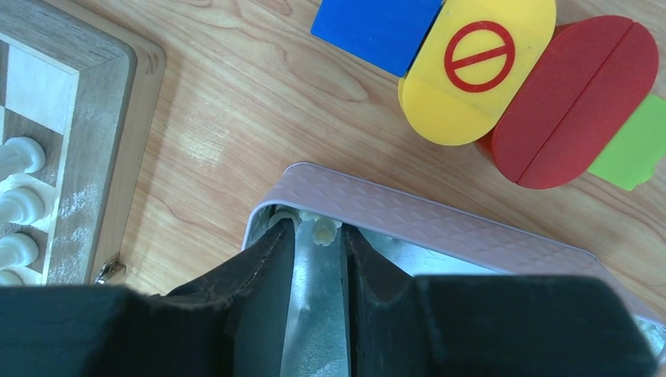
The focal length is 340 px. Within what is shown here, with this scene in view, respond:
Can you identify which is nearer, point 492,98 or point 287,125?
point 492,98

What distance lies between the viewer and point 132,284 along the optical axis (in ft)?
0.726

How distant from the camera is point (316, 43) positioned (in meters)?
0.154

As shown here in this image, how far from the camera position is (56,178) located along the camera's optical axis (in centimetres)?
17.1

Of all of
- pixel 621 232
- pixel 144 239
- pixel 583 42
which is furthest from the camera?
pixel 144 239

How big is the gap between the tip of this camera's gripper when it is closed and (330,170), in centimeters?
3.5

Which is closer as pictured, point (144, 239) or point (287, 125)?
point (287, 125)

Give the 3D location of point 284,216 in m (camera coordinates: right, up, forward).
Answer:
(-0.021, -0.014, 0.161)

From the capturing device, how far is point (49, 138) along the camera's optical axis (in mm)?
163

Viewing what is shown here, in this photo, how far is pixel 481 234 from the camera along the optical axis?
150mm

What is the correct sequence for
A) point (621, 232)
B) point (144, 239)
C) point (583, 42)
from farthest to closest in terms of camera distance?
1. point (144, 239)
2. point (621, 232)
3. point (583, 42)

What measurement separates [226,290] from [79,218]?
151 millimetres

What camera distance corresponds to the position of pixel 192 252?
0.205m

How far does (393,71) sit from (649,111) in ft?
0.296

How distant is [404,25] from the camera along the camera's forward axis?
0.387ft

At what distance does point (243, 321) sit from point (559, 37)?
131 millimetres

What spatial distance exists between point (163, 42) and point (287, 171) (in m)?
0.087

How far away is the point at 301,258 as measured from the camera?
189 mm

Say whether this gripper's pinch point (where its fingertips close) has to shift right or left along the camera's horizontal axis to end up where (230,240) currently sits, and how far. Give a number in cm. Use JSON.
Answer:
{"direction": "left", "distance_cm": 5.2}

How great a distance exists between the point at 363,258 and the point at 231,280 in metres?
0.037

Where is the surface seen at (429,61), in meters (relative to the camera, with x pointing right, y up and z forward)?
(0.036, 0.045, 0.121)

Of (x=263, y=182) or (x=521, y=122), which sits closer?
(x=521, y=122)

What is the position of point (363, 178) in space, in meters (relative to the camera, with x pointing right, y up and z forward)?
(0.017, 0.004, 0.173)

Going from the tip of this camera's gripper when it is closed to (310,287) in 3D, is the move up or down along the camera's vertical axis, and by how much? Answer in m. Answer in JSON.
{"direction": "down", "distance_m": 0.040}

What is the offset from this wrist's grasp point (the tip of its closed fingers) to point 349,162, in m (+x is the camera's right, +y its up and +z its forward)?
(0.016, 0.030, 0.022)

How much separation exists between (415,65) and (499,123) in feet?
0.125

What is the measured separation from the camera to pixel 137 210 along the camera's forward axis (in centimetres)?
20.0
